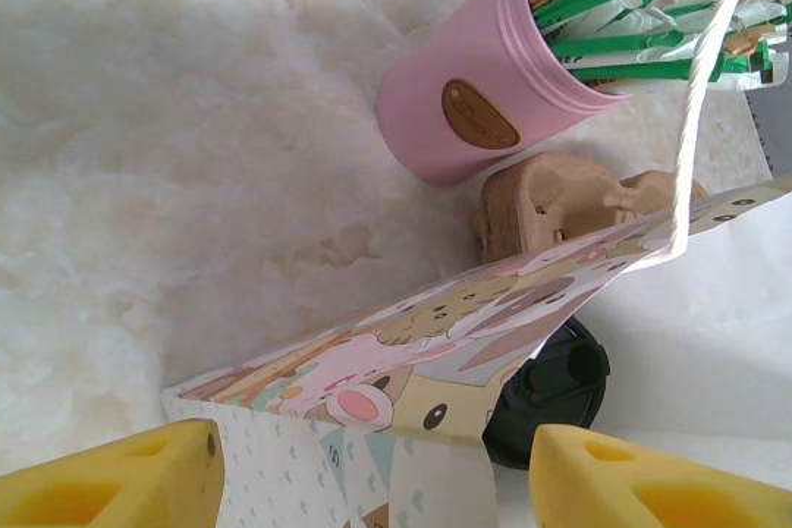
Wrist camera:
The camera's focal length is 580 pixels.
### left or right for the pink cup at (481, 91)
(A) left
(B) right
B

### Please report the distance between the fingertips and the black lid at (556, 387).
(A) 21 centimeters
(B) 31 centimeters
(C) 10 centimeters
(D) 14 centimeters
A

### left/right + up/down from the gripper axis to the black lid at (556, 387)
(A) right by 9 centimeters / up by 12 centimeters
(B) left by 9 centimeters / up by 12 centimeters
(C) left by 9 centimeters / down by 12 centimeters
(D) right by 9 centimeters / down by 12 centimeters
D

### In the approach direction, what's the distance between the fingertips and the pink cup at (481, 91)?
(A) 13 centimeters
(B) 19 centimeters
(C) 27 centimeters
C

